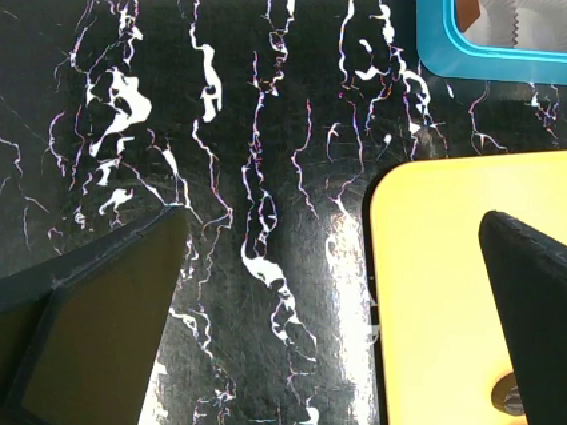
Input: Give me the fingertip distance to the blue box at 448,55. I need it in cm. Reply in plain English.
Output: That's about 22.2 cm.
